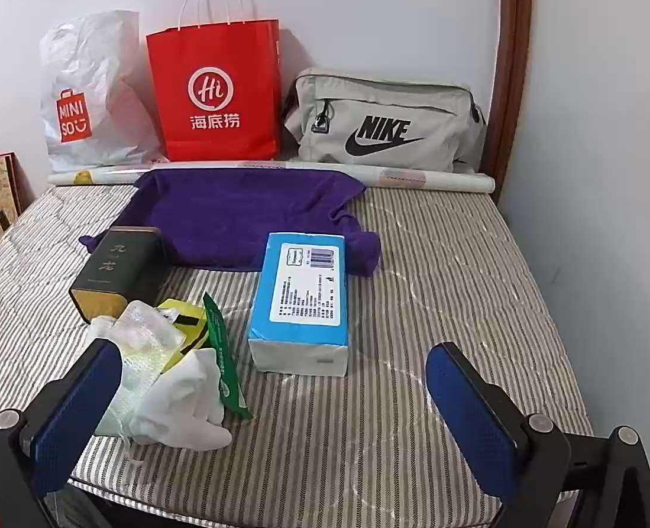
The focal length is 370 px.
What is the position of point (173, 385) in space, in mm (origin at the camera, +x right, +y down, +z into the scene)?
(-110, 93, 245)

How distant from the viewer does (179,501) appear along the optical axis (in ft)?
0.79

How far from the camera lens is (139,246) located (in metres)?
0.39

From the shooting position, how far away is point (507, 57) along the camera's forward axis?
24.33 inches

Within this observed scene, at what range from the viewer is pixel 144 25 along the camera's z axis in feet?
1.87

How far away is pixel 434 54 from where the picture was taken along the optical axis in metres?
0.66

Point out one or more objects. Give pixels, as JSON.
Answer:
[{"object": "green packet", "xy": [225, 357]}]

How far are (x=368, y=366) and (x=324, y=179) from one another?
1.100ft

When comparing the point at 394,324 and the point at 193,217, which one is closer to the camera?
the point at 394,324

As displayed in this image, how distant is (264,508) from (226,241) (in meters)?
0.31

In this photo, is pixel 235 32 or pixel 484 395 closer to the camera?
pixel 484 395

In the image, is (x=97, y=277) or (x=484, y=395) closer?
(x=484, y=395)

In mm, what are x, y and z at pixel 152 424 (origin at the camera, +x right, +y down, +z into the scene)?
(-128, 128, 240)

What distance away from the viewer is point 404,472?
0.28 metres

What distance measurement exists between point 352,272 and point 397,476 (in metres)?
0.26

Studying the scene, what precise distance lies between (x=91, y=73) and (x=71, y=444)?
0.68 m

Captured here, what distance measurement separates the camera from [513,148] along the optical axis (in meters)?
0.72

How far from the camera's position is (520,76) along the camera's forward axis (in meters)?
0.62
